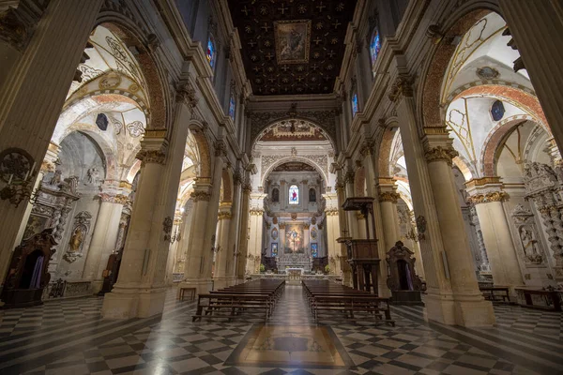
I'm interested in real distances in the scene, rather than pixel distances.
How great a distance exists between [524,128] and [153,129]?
15.5 metres

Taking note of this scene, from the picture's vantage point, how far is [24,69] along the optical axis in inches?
126

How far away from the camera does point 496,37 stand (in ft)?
25.1

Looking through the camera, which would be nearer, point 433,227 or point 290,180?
point 433,227

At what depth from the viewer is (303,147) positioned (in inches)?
947

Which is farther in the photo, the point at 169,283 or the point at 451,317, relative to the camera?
the point at 169,283

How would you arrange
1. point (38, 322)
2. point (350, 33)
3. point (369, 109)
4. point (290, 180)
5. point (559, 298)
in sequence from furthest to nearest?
point (290, 180)
point (350, 33)
point (369, 109)
point (559, 298)
point (38, 322)

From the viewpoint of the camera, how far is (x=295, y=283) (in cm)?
2092

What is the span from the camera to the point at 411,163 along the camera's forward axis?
22.8 feet

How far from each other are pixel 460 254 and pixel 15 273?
13034mm

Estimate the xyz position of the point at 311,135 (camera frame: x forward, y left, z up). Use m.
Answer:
(24.03, -2.94, 5.02)

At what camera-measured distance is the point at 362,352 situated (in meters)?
3.50

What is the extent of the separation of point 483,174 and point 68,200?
19945mm

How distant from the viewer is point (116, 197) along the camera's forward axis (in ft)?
42.9

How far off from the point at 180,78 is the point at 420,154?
25.1 ft

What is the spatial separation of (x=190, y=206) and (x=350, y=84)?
1738 centimetres

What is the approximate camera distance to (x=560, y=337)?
4254 millimetres

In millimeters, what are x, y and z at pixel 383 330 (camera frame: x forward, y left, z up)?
(4852, -1981, -2784)

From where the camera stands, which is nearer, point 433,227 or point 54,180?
point 433,227

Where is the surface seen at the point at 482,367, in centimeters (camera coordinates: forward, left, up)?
(290, -234, -210)

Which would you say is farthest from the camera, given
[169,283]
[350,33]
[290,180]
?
[290,180]

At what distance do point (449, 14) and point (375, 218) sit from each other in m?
6.66

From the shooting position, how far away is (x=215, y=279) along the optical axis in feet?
40.3
